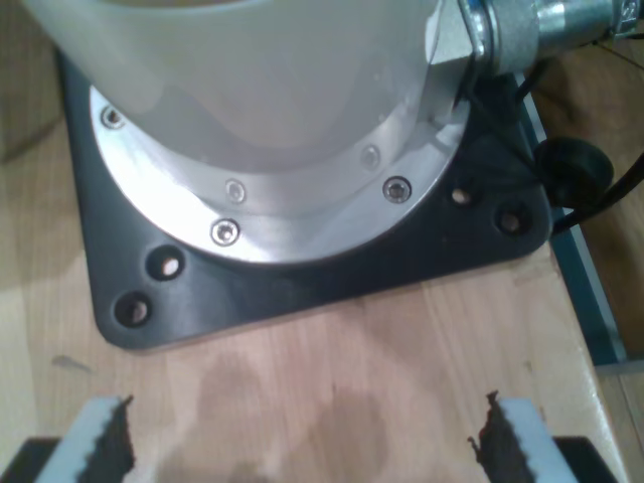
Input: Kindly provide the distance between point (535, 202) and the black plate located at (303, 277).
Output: about 77 mm
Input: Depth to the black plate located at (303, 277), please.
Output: about 194 mm
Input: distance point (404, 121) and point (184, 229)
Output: about 73 mm
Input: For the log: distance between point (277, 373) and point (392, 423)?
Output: about 38 mm
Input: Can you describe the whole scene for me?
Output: A pale cylindrical piece of equipment stands on a shiny round metal flange, which is screwed to a black plate with holes near its corners. The plate rests on a light wooden surface, with a metal connector and dark cables at the upper right. Two gripper fingertips show at the bottom corners of the view.
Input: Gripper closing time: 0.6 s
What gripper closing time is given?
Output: The gripper closing time given is 0.6 s.
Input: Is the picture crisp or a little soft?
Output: The picture is a little soft and grainy.
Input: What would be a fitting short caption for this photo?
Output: Round metal base bolted to a black plate
